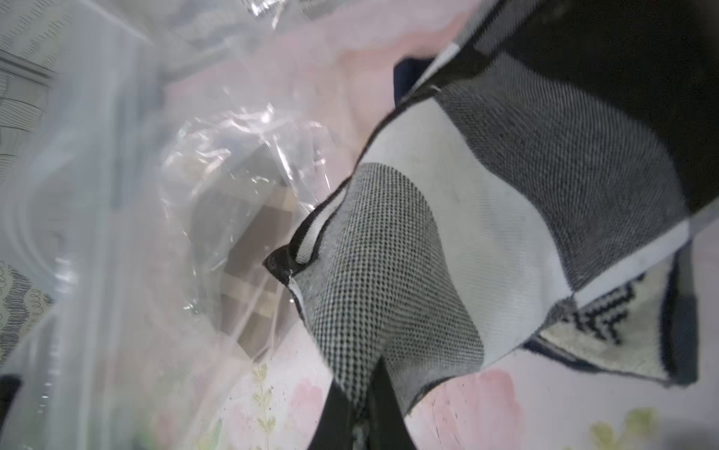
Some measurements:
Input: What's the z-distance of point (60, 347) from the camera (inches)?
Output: about 23.7in
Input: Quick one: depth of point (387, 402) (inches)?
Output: about 2.7in
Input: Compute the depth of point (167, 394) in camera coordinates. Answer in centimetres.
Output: about 47.8cm
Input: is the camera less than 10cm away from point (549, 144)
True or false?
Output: false
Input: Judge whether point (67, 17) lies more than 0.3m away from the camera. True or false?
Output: true
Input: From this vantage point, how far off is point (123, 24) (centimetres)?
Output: about 46.2cm
